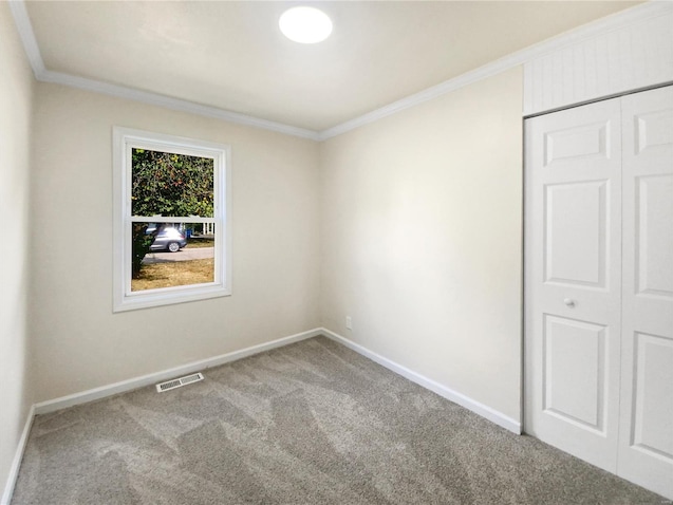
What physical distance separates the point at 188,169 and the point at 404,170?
6.63 ft

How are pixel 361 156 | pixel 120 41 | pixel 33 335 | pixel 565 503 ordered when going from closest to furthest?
pixel 565 503
pixel 120 41
pixel 33 335
pixel 361 156

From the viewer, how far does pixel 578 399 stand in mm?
1811

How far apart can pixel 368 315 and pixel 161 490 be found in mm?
2095

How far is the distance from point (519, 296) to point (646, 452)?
952mm

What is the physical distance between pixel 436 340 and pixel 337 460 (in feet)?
3.93

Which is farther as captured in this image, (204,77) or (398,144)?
(398,144)

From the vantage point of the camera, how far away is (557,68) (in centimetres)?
181

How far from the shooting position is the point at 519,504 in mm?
1521

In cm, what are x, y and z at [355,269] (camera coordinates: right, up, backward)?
(21, -19, -331)

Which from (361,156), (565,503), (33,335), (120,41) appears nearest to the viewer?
(565,503)

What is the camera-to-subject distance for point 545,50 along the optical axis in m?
1.84

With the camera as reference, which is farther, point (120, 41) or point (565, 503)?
point (120, 41)

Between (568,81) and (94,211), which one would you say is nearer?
(568,81)

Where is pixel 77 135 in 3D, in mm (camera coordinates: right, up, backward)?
(-1936, 874, -2296)

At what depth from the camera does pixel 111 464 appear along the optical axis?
69.6 inches

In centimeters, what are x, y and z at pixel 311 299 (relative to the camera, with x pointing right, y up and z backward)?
(-31, -57, -374)

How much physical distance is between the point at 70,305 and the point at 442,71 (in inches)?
127

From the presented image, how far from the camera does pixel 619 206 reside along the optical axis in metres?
1.64

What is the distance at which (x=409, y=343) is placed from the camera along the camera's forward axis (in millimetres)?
2753

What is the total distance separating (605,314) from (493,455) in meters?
1.04

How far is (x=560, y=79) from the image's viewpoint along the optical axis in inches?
71.0

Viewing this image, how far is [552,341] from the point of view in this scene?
1912 mm
